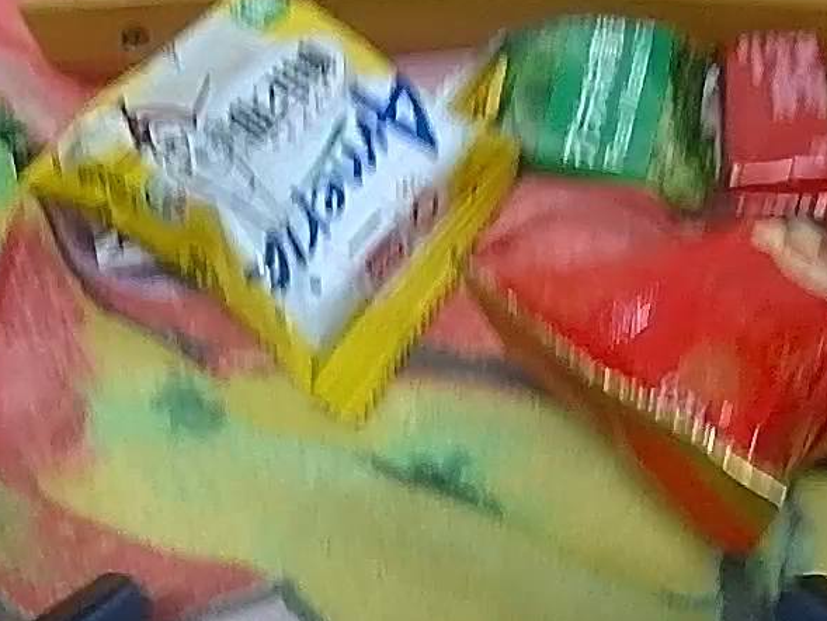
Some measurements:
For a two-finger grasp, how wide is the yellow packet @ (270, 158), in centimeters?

7.8 centimeters

